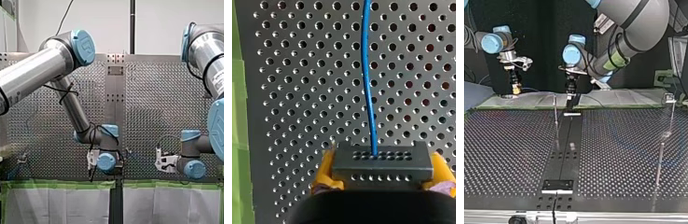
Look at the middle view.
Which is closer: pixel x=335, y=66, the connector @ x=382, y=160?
The connector @ x=382, y=160
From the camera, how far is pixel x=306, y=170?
About 37.1 cm
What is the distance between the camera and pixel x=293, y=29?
About 32.1 cm
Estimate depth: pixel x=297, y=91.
About 34.2 cm
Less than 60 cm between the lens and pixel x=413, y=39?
Yes
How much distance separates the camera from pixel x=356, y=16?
About 30.2 cm
